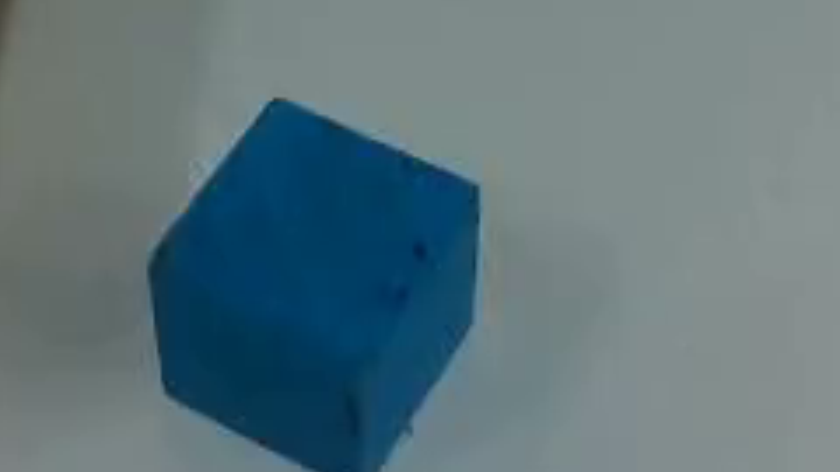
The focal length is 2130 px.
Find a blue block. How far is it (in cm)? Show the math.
Pixel: (313, 274)
Edges: (238, 432), (385, 145)
Size in pixels = √((385 − 238)² + (432 − 145)²) = 322 px
Actual size ≈ 6.8 cm
Distance from the camera = focal length × actual size ÷ size in pixels = 2130 × 6.8 ÷ 322 = 45.0 cm
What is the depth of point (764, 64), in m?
0.512
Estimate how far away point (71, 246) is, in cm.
48.1
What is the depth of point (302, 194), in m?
0.429
